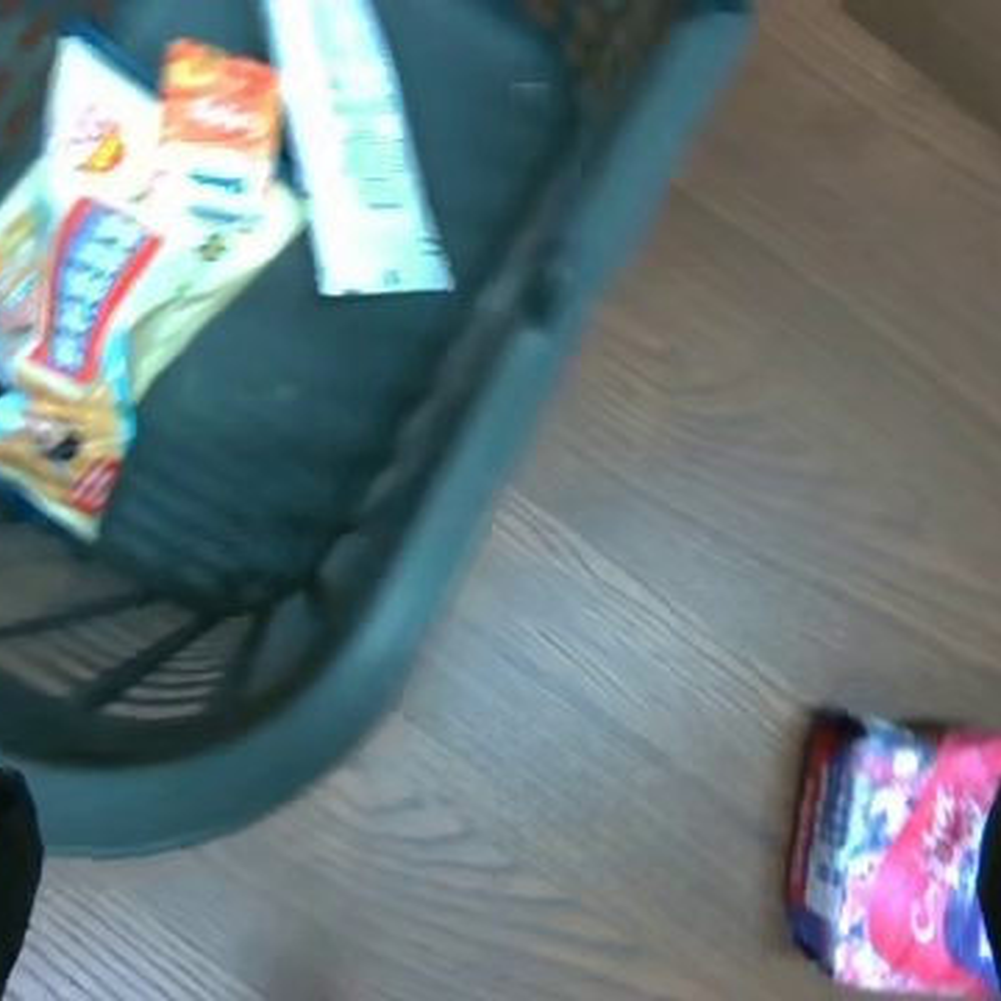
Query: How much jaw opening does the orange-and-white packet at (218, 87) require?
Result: 5.0 cm.
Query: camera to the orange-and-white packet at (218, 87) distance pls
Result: 41.1 cm.
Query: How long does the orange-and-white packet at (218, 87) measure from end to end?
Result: 7.8 cm.
